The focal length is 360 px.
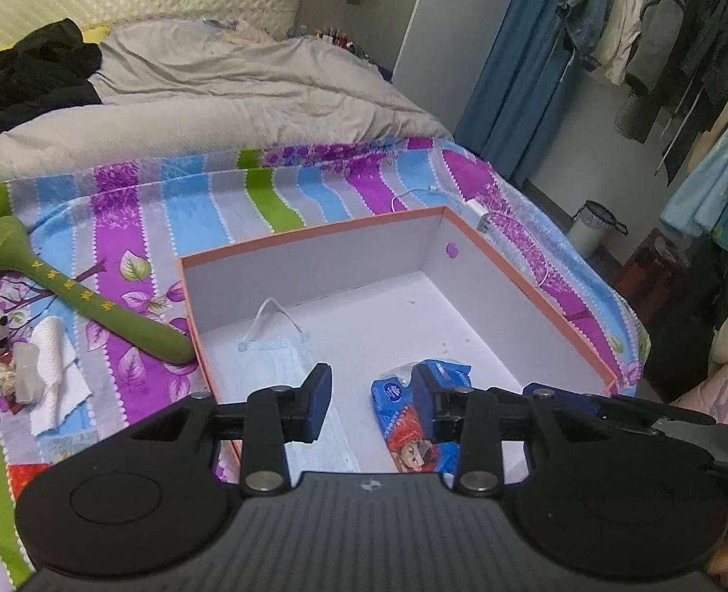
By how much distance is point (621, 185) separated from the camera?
1.71m

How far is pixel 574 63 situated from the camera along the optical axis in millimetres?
1491

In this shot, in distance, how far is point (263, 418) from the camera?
84mm

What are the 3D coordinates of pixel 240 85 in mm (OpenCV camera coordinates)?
(-302, -505, 737)

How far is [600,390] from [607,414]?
0.17 m

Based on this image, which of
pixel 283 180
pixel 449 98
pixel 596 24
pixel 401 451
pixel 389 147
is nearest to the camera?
pixel 401 451

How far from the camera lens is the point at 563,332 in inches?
14.30

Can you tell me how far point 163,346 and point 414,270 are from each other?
1.174ft

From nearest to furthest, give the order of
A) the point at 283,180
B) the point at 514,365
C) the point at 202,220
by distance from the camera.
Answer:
1. the point at 514,365
2. the point at 202,220
3. the point at 283,180

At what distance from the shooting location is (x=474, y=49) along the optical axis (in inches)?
71.18

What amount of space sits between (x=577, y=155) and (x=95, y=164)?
7.867ft

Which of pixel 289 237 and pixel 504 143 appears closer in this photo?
pixel 289 237

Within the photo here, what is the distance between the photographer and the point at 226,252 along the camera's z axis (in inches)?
13.12

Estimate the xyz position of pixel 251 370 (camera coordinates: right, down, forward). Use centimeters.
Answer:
(-12.1, 8.0, 37.5)

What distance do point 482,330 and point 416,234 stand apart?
15.7cm

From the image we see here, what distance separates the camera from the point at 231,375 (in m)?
0.36

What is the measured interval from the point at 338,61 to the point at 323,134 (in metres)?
0.51

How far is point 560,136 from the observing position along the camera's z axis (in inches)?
76.21

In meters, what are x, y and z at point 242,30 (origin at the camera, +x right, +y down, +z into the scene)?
(-0.411, -0.873, 0.919)

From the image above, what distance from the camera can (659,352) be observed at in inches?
48.33

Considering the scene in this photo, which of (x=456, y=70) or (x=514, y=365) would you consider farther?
(x=456, y=70)

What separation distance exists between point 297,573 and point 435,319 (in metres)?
0.46

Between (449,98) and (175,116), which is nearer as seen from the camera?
(175,116)
